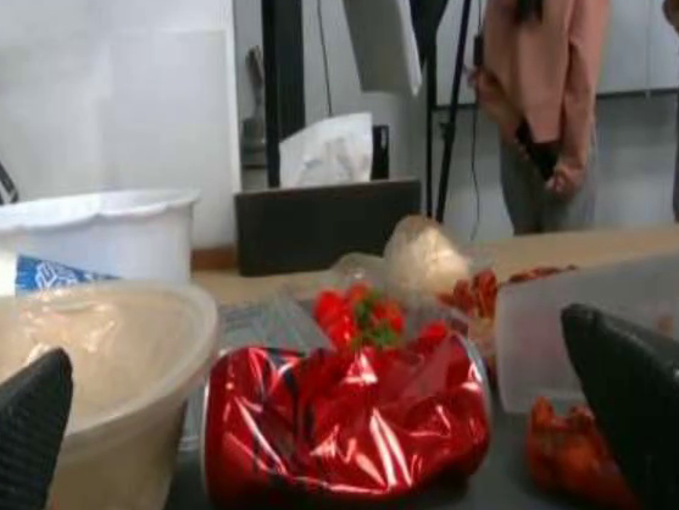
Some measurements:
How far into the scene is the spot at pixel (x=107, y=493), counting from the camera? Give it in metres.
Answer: Somewhere near 0.209m.
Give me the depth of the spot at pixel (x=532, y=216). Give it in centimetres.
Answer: It's about 207.0cm away.
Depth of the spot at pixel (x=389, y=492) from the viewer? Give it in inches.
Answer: It's roughly 9.8in from the lens.
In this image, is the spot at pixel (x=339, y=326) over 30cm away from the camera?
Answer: Yep.
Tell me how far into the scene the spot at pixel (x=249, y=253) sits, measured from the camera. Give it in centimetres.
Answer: About 70.4cm from the camera.
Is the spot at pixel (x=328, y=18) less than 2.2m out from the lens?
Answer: Nope.
